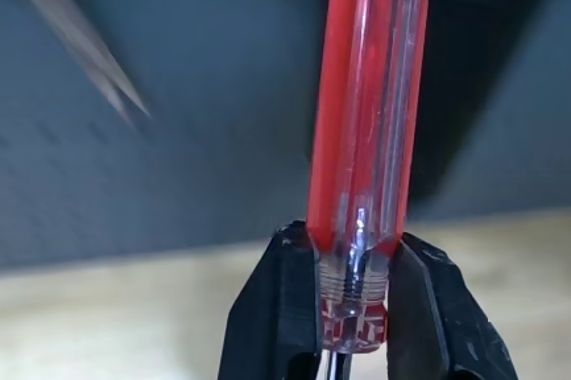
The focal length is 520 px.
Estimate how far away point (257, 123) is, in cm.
28.8
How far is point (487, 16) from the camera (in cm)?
27.2
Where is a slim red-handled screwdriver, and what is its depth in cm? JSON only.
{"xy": [365, 126], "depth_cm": 12.1}
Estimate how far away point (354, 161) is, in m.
0.12
